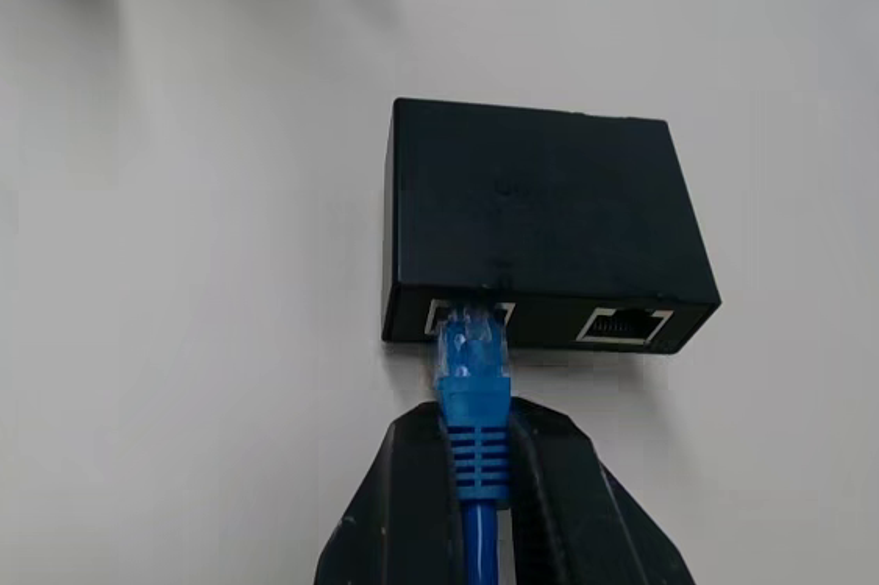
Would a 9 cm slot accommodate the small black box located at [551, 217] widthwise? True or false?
True.
